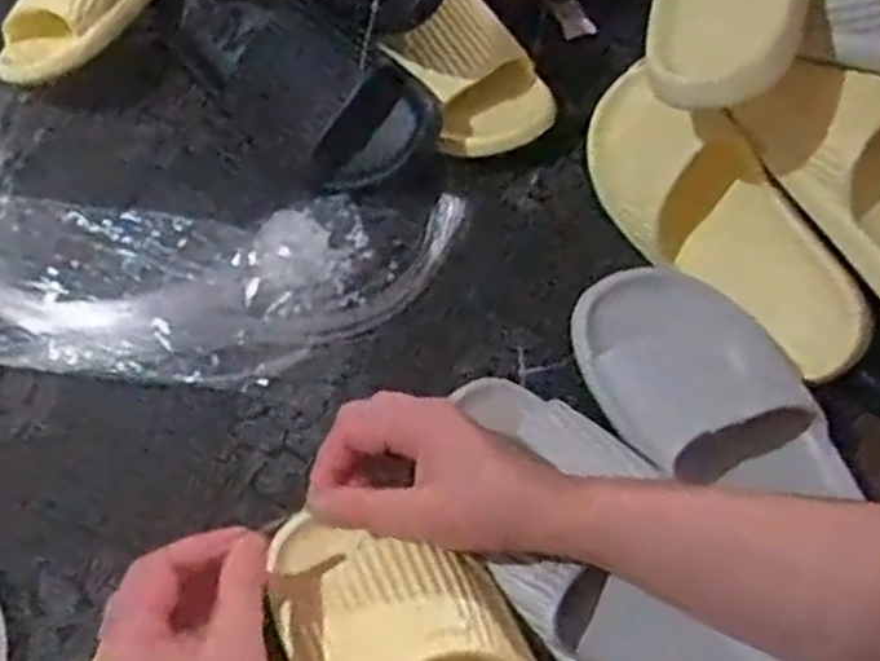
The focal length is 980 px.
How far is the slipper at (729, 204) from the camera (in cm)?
62.7
